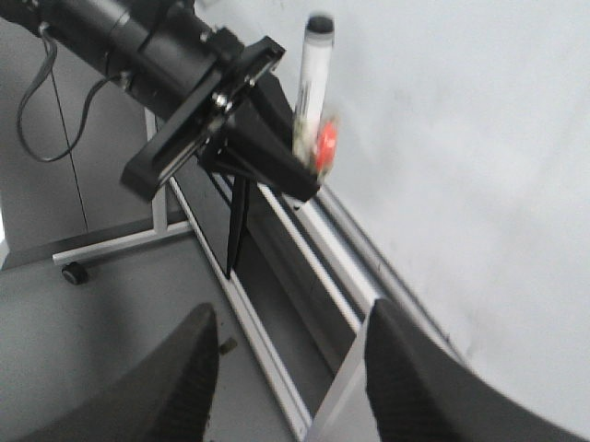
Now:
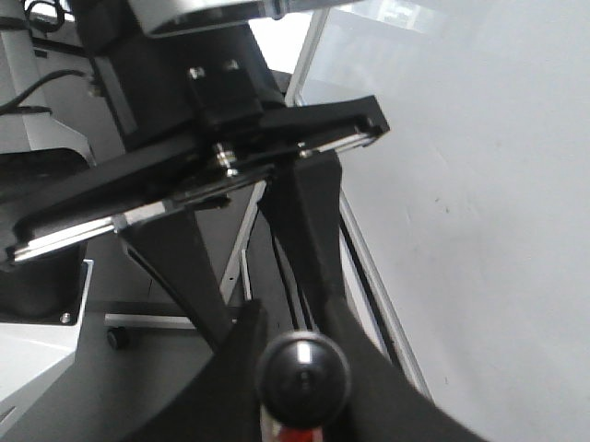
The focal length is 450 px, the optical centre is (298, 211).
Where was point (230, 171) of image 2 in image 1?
moved
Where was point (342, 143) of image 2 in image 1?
moved
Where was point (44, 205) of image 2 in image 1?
moved
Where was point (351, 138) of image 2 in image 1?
moved
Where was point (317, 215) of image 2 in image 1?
moved
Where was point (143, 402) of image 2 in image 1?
[121, 317]
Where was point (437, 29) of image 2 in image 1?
out of view
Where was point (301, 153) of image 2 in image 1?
moved
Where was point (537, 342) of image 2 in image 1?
[360, 76]
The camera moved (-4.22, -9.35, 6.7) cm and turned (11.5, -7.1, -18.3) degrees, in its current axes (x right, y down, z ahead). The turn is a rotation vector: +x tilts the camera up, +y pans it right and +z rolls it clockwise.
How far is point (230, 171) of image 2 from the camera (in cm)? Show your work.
Match in image 1: it moved, so can't triangulate
Depth by eye: about 15.9 cm
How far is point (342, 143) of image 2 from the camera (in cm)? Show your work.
Match in image 1: it moved, so can't triangulate
Depth by eye: about 19.2 cm
